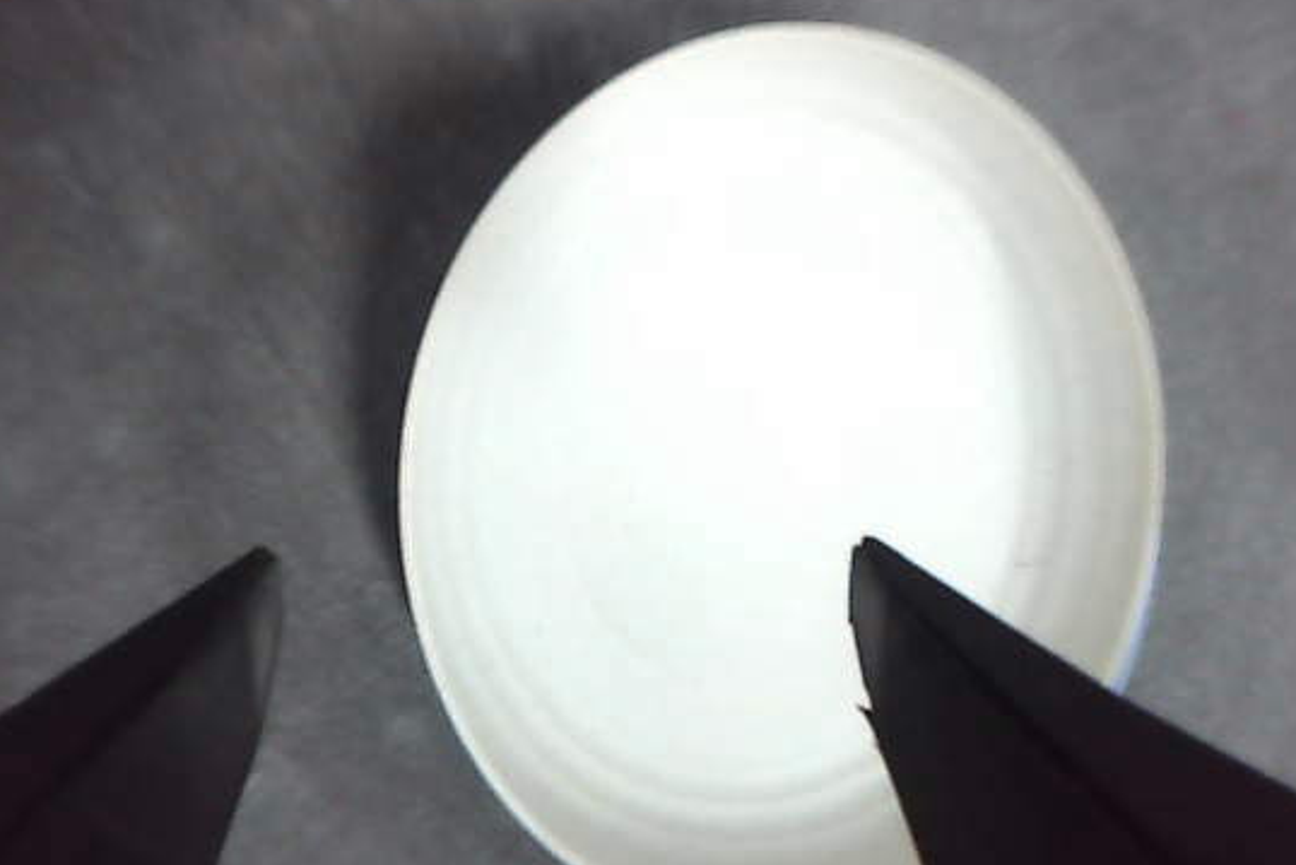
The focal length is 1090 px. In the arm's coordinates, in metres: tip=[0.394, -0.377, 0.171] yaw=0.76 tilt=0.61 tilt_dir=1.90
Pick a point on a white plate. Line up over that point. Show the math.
White plate: at (796, 299)
Where the gripper would land: (424, 552)
Error right in the picture ≈ 0.097 m
Error up in the picture ≈ 0.062 m
Picture right, in the arm's axes = (cos(yaw), sin(yaw)) = (cos(0.76), sin(0.76)) = (0.725, 0.689)
Picture up, in the arm's axes = (-sin(yaw), cos(yaw)) = (-0.689, 0.725)
Move = error right × picture right + error up × picture up = 0.097 × (0.725, 0.689) + 0.062 × (-0.689, 0.725) = (0.028, 0.112) m
Target = tip + move = (0.394, -0.377) + (0.028, 0.112) = (0.422, -0.265) m
Length of the move = √(0.028² + 0.112²) = 0.115 m
Lined up before the move (within 0.02 m)? 0.115 ≥ 0.02, so no
